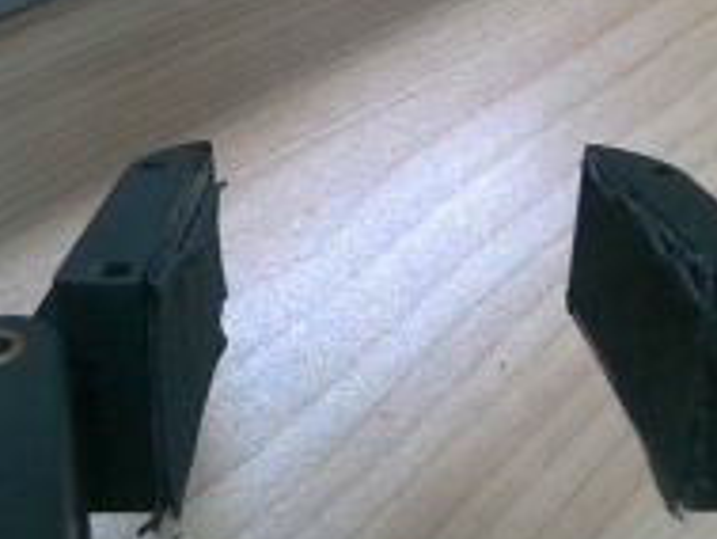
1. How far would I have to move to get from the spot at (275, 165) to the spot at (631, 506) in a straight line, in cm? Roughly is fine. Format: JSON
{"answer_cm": 9}
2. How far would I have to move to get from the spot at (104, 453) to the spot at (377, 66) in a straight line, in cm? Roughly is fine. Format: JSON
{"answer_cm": 11}
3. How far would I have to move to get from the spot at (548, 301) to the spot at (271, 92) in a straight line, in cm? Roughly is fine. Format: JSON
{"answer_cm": 7}
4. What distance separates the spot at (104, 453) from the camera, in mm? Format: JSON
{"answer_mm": 81}
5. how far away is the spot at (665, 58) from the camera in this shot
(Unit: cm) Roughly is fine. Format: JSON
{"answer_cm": 19}
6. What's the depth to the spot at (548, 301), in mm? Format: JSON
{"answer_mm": 154}
